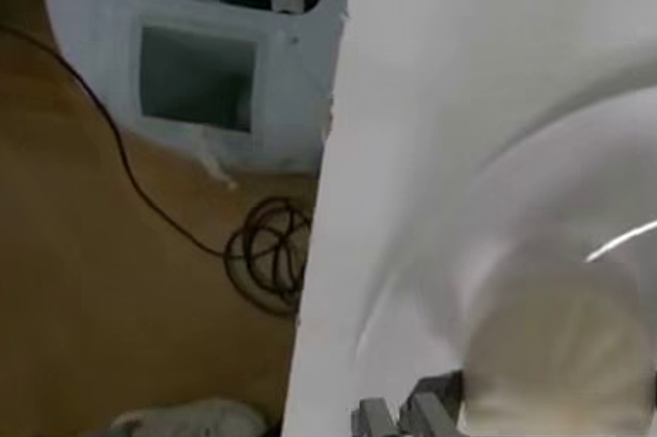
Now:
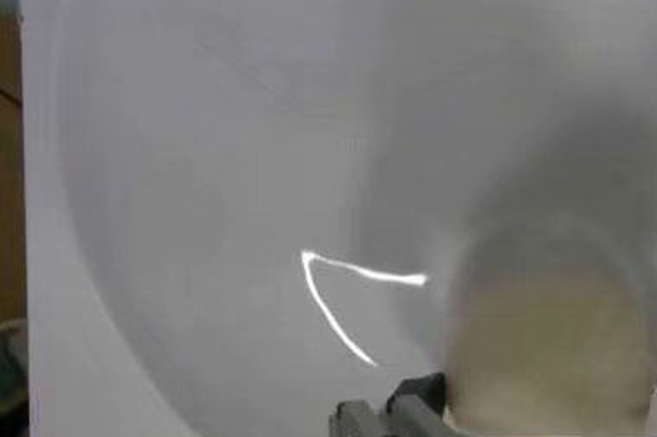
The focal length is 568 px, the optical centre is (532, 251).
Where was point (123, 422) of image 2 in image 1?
out of view
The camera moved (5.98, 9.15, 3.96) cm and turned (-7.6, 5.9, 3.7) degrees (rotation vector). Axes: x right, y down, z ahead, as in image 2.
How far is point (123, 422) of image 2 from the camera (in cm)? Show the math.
Match in image 1: out of view, so can't triangulate
Depth by eye ≈ 23.8 cm
